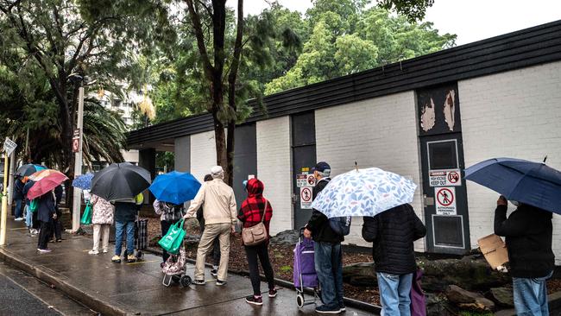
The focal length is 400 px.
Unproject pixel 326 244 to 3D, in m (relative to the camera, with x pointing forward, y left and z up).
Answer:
(4.99, -0.58, -1.09)

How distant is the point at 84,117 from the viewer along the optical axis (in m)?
20.5

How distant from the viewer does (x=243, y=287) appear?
21.5 ft

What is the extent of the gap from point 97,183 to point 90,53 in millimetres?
10516

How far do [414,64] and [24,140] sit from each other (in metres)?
19.1

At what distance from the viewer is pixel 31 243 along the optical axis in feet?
36.1

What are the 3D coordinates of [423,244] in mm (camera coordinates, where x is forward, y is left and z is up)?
(8797, -3163, -1921)

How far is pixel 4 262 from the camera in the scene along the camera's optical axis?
9.23m

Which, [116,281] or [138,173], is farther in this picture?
[138,173]

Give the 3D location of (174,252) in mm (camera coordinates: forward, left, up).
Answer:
(6246, 1662, -1486)

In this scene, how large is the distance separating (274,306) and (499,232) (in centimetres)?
304

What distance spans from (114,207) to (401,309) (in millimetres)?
7117

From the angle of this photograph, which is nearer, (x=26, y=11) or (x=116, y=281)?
(x=116, y=281)

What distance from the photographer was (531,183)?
3756 millimetres

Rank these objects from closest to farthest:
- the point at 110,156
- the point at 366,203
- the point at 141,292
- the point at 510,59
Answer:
the point at 366,203 → the point at 141,292 → the point at 510,59 → the point at 110,156

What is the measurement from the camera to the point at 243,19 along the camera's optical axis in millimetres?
10844

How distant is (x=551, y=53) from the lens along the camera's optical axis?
278 inches

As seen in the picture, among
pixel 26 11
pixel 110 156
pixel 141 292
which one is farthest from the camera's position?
pixel 110 156

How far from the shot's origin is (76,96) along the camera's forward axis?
51.6ft

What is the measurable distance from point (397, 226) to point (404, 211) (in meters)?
0.18

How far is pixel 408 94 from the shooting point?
915 cm

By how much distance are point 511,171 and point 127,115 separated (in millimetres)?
62687

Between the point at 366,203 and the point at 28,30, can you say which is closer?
the point at 366,203
